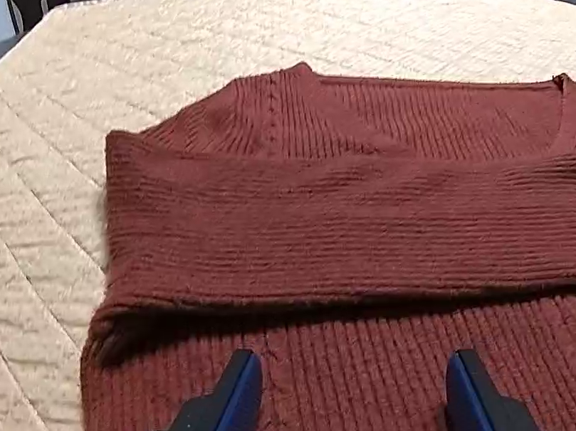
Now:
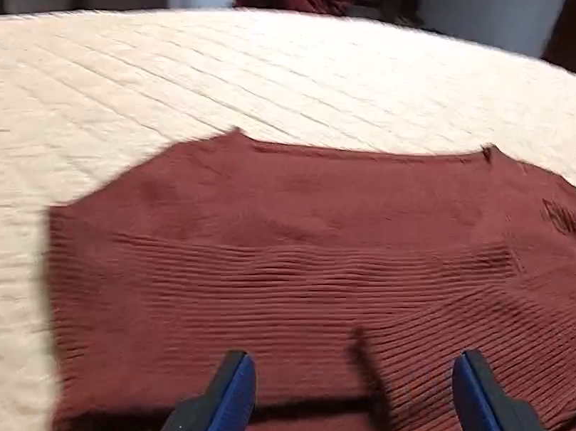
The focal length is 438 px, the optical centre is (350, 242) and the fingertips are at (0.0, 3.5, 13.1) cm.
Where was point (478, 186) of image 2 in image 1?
[550, 110]
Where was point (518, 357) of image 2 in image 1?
out of view
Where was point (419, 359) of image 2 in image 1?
[491, 259]
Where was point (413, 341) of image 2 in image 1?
[485, 241]
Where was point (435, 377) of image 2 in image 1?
[506, 278]
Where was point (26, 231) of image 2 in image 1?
[89, 167]
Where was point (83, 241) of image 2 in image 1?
[143, 160]
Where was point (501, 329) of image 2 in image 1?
out of view
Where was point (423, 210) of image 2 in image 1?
[495, 130]
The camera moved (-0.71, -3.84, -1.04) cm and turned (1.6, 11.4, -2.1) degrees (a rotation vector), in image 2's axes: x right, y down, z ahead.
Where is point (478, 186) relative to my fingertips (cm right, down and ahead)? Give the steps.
Same point in image 1: (550, 110)
Lens distortion: too large to triangulate
Estimated depth ~ 29.7 cm
Right of the camera ~ 9.0 cm
Down from the camera ~ -3.9 cm
From the fingertips = (right, down, depth) - fingertips = (9.0, -3.9, 29.7) - (0.0, 3.5, 13.1) = (9.0, -7.4, 16.6) cm
Would closing now pinch that exact spot? no
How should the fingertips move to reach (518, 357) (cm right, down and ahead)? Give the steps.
Same point in image 1: out of view, so can't triangulate
Estimated depth ~ 19.0 cm
Right of the camera ~ 7.9 cm
Down from the camera ~ 5.4 cm
From the fingertips = (right, down, depth) - fingertips = (7.9, 5.4, 19.0) - (0.0, 3.5, 13.1) = (7.9, 1.9, 5.9) cm
Would closing now pinch that exact spot? no
